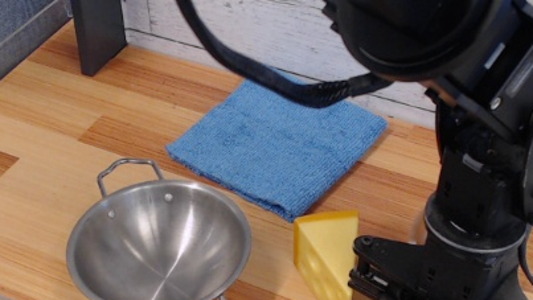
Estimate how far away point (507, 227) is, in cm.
31.6
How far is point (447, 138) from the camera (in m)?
0.32
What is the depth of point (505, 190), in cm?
29.6
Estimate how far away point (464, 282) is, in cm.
33.2
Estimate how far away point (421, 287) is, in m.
0.35
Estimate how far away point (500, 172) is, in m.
0.29
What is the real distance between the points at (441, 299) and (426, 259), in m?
0.02
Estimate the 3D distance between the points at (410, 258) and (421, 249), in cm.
0.8
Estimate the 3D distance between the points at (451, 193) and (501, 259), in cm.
4.2
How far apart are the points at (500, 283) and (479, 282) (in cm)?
3.1
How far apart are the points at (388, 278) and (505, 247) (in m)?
0.08
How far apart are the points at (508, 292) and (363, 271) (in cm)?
6.8
